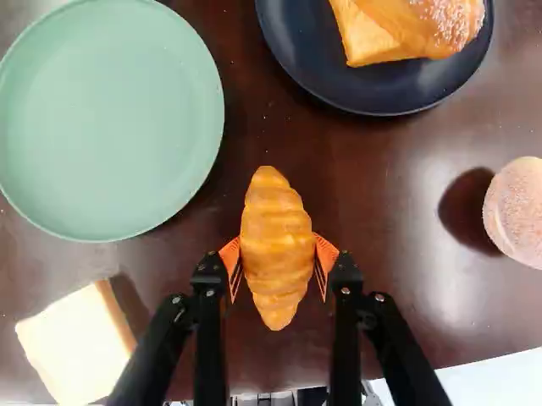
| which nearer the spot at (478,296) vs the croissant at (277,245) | the croissant at (277,245) |
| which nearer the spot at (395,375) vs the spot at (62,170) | the spot at (395,375) |
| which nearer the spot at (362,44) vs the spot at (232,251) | the spot at (232,251) |
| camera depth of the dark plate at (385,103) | 203 mm |
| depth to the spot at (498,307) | 218 mm |
